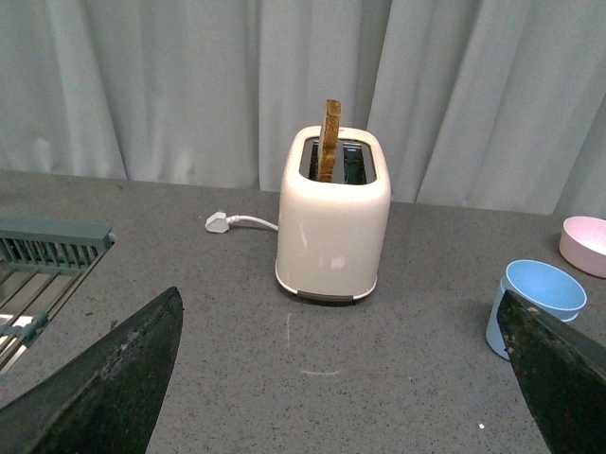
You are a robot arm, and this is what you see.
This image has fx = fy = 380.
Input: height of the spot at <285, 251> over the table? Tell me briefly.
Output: It's 0.074 metres up.
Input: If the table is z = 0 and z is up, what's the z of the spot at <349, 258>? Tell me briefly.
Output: Its height is 0.080 metres.
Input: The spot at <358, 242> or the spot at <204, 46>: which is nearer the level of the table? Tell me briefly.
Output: It's the spot at <358, 242>.
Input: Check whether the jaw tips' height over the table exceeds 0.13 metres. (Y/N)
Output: Y
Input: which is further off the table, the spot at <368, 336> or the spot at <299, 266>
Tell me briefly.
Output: It's the spot at <299, 266>.
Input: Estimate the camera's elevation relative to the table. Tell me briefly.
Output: The camera is at 0.348 metres.
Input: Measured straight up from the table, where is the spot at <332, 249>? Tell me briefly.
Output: It's 0.094 metres up.
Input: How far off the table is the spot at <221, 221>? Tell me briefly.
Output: It's 0.023 metres up.
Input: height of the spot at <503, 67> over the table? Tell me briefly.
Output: Its height is 0.259 metres.
